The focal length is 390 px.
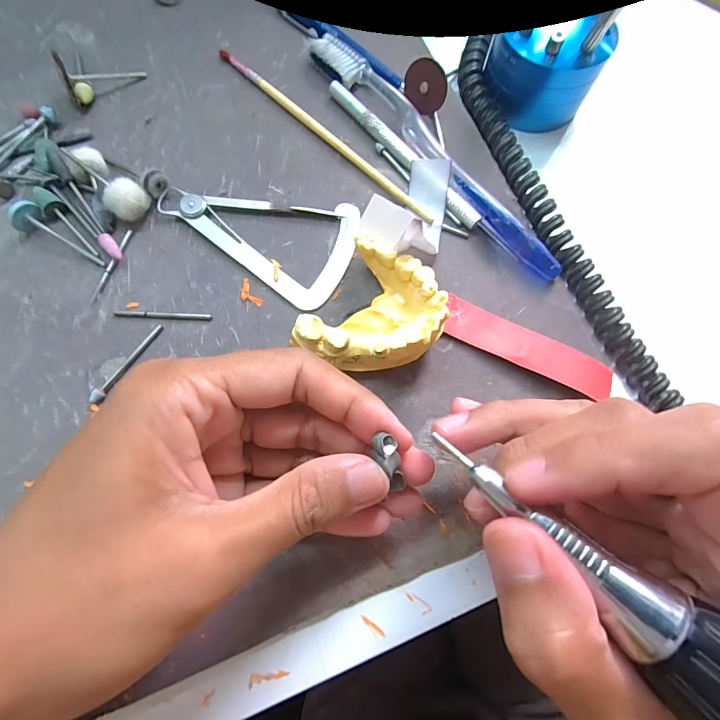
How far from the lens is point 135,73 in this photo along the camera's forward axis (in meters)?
0.226

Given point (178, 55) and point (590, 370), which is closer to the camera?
point (590, 370)

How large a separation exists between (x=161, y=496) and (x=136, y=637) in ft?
0.100

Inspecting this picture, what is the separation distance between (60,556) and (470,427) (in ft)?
0.371

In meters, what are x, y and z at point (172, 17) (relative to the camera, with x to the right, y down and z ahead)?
(-0.116, -0.212, 0.243)

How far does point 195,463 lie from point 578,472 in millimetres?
101

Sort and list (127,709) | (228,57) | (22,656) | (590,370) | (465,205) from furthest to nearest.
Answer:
(228,57) > (465,205) > (590,370) > (127,709) > (22,656)

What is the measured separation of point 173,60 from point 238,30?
0.146 feet

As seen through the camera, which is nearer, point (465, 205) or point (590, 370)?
point (590, 370)

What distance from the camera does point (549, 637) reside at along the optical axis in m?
0.086

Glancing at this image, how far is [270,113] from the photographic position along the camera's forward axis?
0.221 m

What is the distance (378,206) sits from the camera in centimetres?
16.0

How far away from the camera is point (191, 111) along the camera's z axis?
0.221 m

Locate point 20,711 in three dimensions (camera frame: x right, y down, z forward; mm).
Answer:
(-71, 74, 82)

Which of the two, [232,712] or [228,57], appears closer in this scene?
[232,712]

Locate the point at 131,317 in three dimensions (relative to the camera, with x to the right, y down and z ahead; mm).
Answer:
(-106, -20, 182)

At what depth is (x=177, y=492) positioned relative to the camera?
10.7 centimetres

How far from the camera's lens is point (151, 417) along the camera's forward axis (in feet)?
0.354

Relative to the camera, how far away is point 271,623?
148mm

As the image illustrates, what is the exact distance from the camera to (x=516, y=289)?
19.4cm

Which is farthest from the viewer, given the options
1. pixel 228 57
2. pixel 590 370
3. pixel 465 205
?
pixel 228 57

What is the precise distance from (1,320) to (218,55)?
18.8 centimetres
